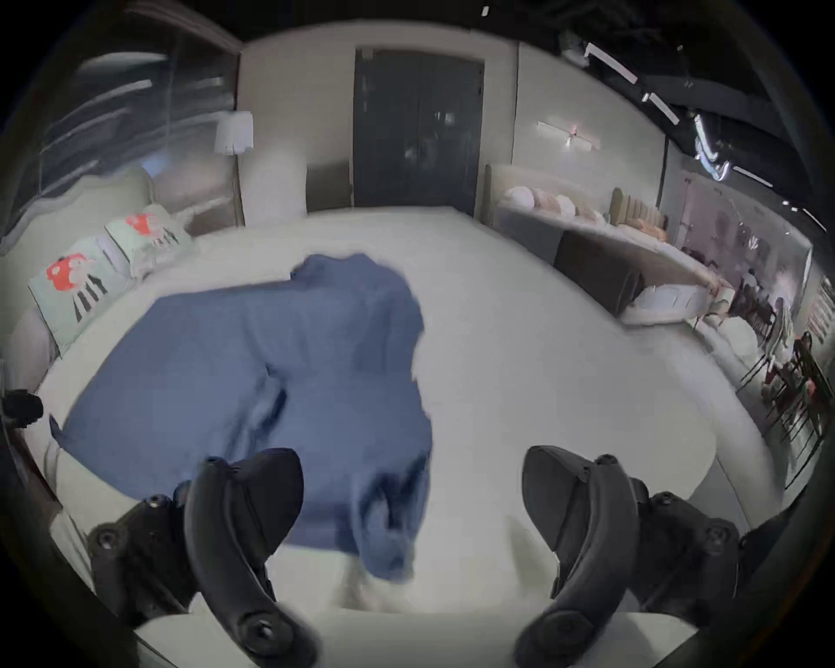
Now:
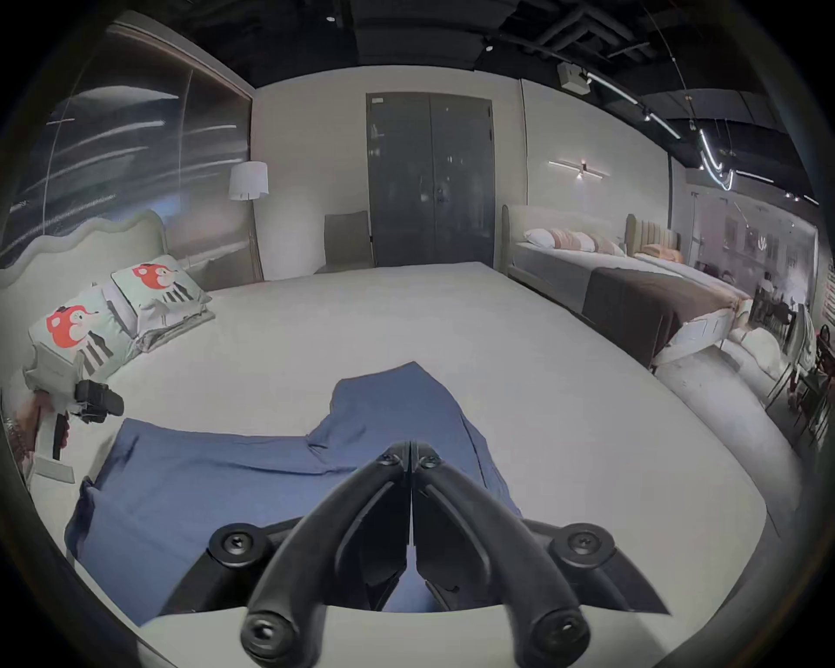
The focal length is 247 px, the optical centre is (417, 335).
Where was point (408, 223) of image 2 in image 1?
[390, 177]
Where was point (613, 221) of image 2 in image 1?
[599, 192]
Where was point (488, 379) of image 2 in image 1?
[422, 277]
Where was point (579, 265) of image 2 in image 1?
[555, 225]
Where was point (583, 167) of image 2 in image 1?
[573, 134]
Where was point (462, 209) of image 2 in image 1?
[445, 165]
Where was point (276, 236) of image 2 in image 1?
[260, 189]
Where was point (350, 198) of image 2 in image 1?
[333, 150]
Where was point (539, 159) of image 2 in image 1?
[528, 121]
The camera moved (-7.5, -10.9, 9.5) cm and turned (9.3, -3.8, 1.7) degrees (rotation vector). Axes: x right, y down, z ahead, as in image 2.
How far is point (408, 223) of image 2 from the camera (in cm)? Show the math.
Match in image 1: (390, 177)
Lens distortion: too large to triangulate
Estimated depth ≈ 259.2 cm
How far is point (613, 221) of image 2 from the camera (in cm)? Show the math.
Match in image 1: (599, 192)
Lens distortion: too large to triangulate
Estimated depth ≈ 271.9 cm
